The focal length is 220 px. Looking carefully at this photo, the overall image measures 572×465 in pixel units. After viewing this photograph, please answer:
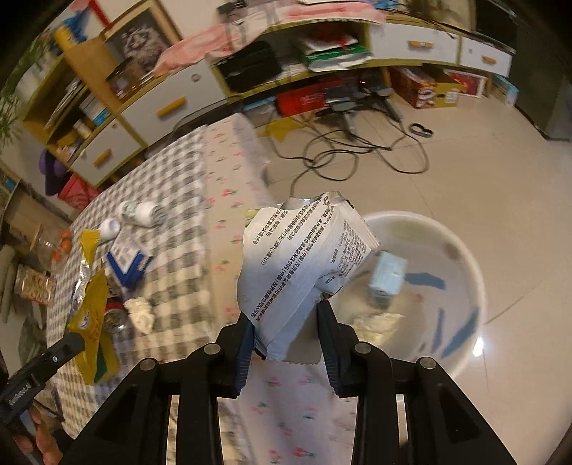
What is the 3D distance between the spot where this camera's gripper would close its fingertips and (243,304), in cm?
3.7

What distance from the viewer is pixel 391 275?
0.239m

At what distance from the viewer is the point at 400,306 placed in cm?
32.3

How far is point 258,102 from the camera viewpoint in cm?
69.2

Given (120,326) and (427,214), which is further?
(427,214)

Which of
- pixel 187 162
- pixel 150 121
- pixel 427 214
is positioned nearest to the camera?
pixel 187 162

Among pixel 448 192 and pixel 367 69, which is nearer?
pixel 448 192

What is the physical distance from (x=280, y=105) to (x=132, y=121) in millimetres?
571

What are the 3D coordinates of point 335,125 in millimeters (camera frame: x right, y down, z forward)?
(179, -468, 705)

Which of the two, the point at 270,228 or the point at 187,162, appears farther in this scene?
the point at 187,162

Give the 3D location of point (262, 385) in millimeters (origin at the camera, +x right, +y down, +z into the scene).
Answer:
(-22, 120, 170)

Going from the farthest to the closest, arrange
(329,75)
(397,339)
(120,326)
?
1. (329,75)
2. (397,339)
3. (120,326)

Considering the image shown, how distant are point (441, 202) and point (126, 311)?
73.7 centimetres

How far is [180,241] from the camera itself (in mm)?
254

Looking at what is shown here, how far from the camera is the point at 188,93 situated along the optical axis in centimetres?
53.8

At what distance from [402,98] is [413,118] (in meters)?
0.168

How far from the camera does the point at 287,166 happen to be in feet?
2.222

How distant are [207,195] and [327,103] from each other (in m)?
0.587

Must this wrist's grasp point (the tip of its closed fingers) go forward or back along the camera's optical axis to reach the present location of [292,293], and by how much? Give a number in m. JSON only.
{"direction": "back", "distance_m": 0.030}

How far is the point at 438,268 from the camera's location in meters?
0.219

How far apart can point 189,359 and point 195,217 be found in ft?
0.740

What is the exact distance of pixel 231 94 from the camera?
1.977 feet

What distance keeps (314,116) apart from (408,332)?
788mm

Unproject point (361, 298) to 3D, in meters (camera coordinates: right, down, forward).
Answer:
(0.122, 0.077, 0.344)

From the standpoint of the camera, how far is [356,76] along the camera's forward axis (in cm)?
63.5

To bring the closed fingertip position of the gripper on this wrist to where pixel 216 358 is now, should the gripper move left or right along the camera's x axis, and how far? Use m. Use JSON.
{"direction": "left", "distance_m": 0.027}

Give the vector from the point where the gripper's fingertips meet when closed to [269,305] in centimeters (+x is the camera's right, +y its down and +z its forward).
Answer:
(-0.9, -1.2, -3.0)
